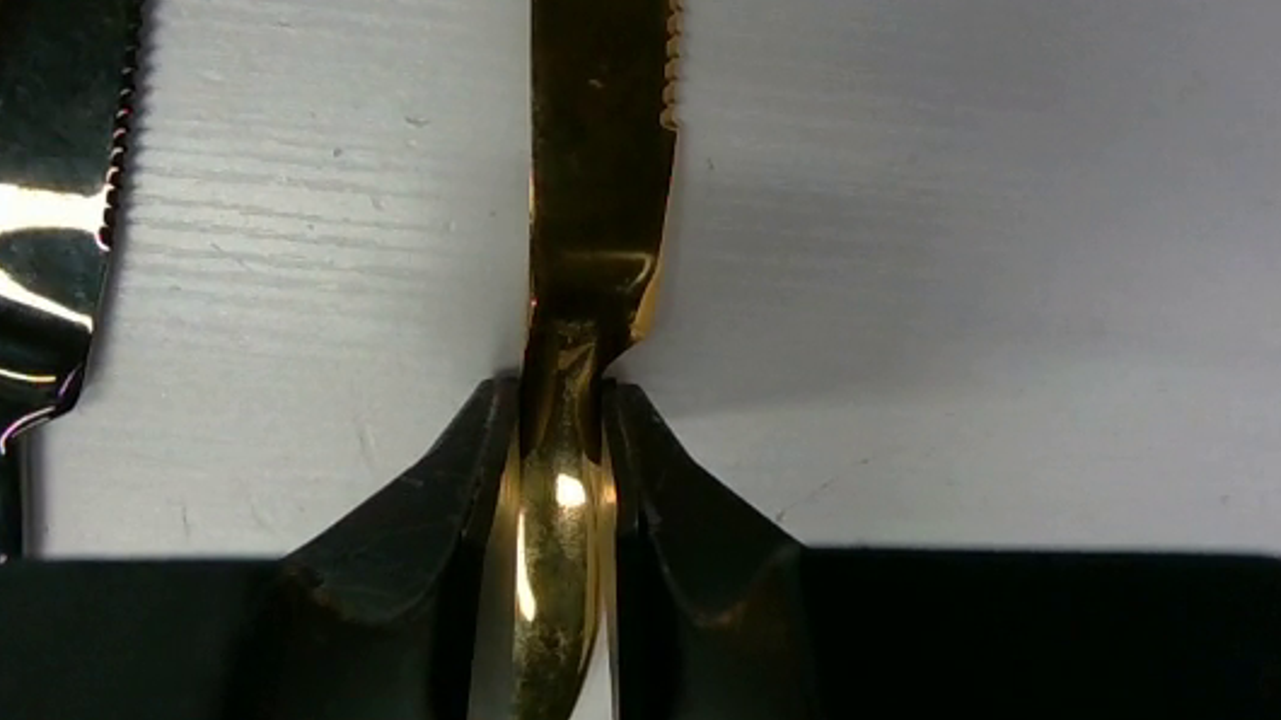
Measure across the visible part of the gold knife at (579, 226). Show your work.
Physical span ~ 1.8 cm
Edges: (530, 224), (663, 231)
Span in the image = sqrt((663 - 530)**2 + (231 - 224)**2) = 133 px
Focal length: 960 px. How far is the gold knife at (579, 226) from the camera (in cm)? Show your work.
Distance from the camera = focal length * physical span / span in the image = 960 * 1.8 / 133 = 13.0 cm
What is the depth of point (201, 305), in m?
0.141
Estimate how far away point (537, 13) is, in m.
0.118
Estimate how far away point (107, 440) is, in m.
0.154
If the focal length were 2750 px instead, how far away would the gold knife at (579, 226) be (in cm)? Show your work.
Distance from the camera = focal length * physical span / span in the image = 2750 * 1.8 / 133 = 37.2 cm
